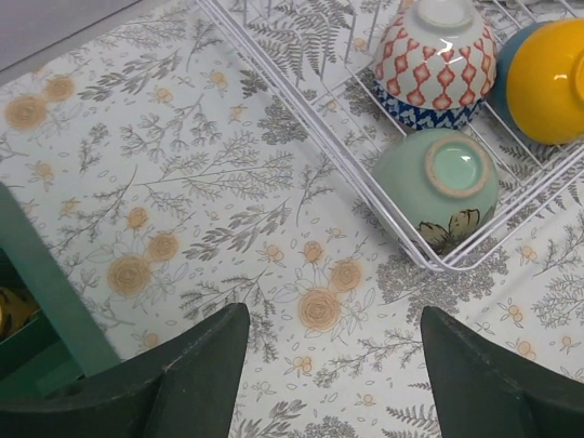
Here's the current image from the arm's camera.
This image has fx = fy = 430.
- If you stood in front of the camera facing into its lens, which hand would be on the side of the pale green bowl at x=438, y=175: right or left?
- Left
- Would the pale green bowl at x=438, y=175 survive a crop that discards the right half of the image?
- No
